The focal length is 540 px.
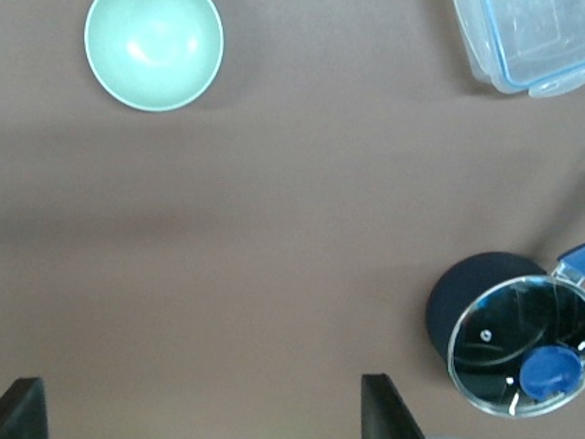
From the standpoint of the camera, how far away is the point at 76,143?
1.890 feet

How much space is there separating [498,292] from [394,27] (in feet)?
0.993

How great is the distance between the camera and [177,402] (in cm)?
69.2

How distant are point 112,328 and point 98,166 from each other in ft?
0.670

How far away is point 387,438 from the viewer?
128mm

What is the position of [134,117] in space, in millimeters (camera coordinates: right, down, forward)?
(-175, -113, 574)

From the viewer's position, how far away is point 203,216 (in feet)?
2.024

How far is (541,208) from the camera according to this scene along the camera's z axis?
0.655m

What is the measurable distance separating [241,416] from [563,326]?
15.77 inches

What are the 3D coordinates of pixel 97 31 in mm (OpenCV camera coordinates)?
(-192, -185, 500)

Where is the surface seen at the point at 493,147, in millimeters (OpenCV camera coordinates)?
(226, -83, 625)

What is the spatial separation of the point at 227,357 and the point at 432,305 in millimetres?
258

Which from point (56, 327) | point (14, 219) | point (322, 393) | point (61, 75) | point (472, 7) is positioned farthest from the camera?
point (322, 393)

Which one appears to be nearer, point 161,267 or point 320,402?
point 161,267

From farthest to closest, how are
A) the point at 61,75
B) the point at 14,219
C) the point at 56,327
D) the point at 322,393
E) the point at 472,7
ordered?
1. the point at 322,393
2. the point at 56,327
3. the point at 14,219
4. the point at 61,75
5. the point at 472,7

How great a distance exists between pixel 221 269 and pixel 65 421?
29.8 centimetres

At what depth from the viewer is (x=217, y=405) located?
69.9 centimetres

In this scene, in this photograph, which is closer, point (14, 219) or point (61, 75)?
point (61, 75)

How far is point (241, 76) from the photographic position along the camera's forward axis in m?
0.573

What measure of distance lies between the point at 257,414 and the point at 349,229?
27.6 centimetres

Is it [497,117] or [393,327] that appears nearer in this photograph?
[497,117]

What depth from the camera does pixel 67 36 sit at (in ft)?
1.772

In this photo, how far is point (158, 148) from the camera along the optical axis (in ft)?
1.928
